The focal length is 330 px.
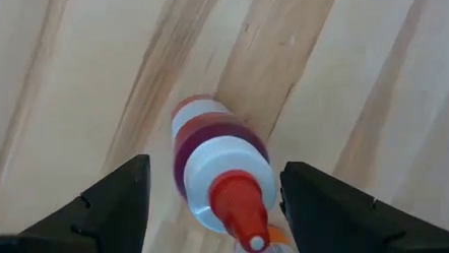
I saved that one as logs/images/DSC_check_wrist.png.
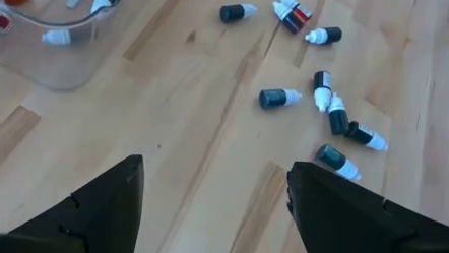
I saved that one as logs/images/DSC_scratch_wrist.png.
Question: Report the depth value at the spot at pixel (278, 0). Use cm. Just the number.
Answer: 43.7

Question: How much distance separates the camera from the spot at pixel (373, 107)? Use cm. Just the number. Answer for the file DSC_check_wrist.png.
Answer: 21.2

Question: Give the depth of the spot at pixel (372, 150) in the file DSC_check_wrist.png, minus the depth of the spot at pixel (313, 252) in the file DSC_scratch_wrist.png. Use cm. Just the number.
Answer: 12.4

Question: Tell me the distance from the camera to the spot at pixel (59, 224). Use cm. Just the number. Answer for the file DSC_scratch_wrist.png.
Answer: 5.9

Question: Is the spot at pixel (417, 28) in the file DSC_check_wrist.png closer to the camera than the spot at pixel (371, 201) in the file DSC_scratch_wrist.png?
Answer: No.

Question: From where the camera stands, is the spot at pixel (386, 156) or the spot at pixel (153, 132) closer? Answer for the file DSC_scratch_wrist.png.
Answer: spot at pixel (153, 132)

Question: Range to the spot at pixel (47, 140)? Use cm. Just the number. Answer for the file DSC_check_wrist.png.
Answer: 19.3

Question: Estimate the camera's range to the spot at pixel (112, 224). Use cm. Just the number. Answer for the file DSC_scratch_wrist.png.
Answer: 7.1

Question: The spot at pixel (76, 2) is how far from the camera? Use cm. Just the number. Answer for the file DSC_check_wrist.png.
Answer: 17.9

